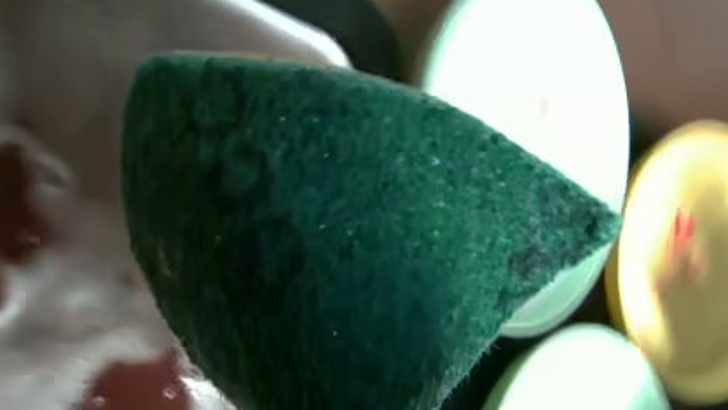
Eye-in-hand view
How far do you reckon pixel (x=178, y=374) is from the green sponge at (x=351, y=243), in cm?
Approx. 15.9 centimetres.
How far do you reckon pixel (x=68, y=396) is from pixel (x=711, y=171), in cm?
Approx. 43.0 centimetres.
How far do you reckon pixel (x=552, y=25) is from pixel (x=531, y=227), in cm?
Approx. 28.1 centimetres.
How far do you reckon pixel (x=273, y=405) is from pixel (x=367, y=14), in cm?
Approx. 21.2 centimetres.
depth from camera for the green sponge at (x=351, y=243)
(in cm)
Approx. 6.8 centimetres.
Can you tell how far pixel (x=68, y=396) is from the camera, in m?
Approx. 0.178 metres.
